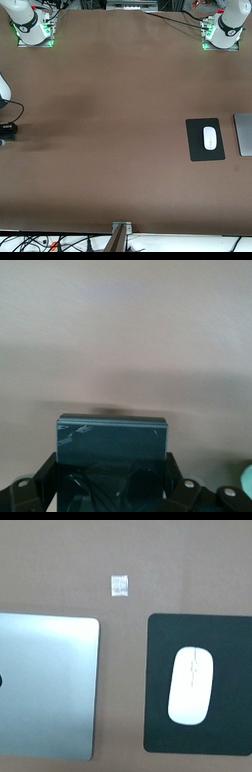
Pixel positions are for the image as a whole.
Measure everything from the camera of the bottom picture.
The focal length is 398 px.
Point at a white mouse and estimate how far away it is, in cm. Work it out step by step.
Pixel: (192, 685)
Edges: (185, 725), (196, 647)
Span in pixels = √((196 − 185)² + (725 − 647)²) = 79 px
Physical span ≈ 11.7 cm
Depth = focal length × physical span / span in pixels = 398 × 11.7 / 79 = 58.9 cm
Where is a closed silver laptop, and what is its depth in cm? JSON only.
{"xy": [26, 716], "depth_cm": 59.0}
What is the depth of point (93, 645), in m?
0.581
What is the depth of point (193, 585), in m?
0.580
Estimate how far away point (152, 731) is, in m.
0.593
